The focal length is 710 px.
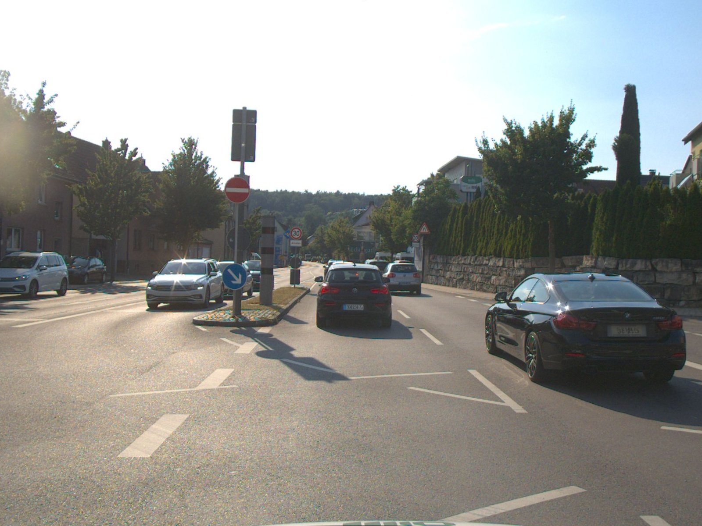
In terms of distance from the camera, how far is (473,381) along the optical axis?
9199 millimetres

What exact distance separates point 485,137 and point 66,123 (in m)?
18.6

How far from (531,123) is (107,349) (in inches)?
862

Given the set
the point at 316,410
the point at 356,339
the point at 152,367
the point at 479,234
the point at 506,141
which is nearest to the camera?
the point at 316,410

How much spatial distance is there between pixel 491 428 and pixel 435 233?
4640 cm

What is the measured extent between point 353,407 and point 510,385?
2.55m

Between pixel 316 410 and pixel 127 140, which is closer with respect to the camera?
pixel 316 410

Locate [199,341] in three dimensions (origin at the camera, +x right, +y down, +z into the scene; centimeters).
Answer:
(-283, 139, 1328)

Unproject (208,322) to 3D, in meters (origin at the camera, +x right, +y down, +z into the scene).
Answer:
(-3.27, 1.31, 16.32)

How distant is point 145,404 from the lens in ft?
24.6

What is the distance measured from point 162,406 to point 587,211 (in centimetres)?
2802

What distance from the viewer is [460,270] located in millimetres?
43509

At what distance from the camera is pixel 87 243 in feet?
162

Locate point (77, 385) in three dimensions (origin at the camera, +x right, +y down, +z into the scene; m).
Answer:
(-3.36, 1.43, 8.77)

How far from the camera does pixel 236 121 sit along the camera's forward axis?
17.4m

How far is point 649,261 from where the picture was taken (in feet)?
82.9

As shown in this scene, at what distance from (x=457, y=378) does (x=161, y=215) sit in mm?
51725

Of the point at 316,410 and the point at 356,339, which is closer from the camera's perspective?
the point at 316,410

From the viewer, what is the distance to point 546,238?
32.9 metres

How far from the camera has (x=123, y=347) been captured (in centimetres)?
1223

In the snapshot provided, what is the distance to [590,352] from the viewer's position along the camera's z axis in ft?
26.5

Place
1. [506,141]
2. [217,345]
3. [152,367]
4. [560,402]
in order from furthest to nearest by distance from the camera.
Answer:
1. [506,141]
2. [217,345]
3. [152,367]
4. [560,402]

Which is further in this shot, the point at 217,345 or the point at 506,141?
the point at 506,141
